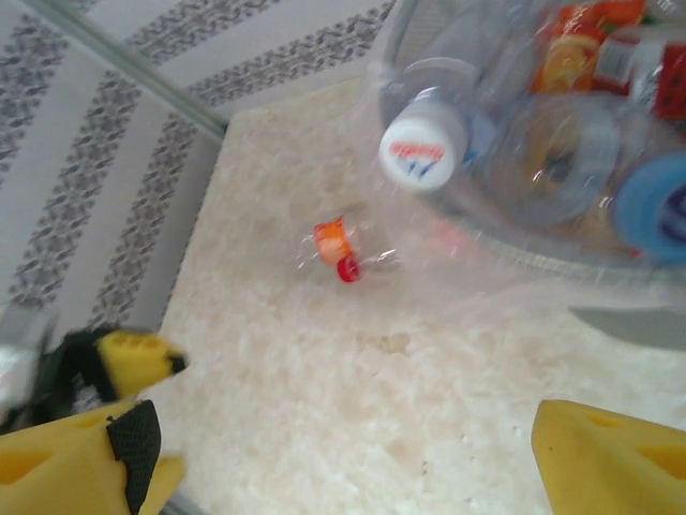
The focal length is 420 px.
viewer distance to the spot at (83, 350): 30.3 cm
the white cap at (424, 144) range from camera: 16.1 cm
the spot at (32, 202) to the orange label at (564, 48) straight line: 78.6 cm
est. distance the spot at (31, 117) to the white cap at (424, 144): 78.4 cm
